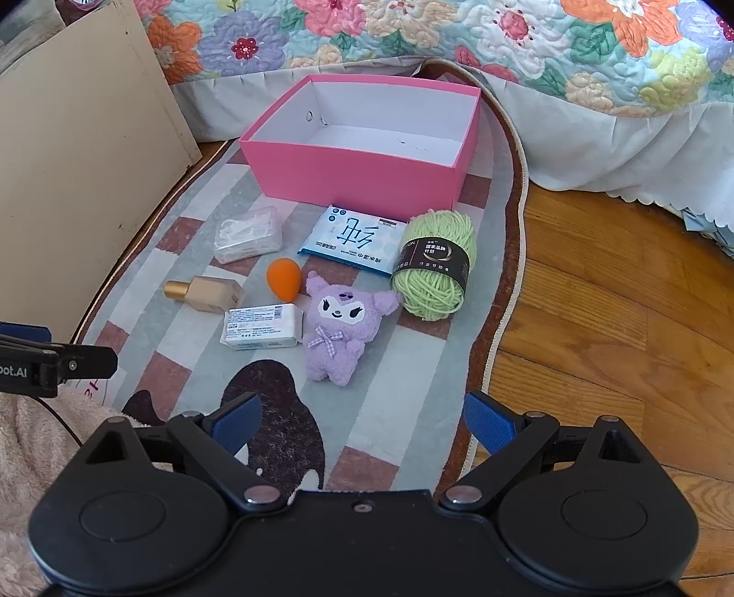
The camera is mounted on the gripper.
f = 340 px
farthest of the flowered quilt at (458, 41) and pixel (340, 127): pixel (340, 127)
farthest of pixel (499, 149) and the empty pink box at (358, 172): pixel (499, 149)
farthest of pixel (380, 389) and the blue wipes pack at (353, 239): the blue wipes pack at (353, 239)
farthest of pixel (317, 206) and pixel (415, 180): pixel (317, 206)
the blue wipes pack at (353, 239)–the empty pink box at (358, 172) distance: 0.09 metres
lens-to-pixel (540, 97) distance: 0.38 metres
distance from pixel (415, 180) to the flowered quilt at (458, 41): 0.24 metres
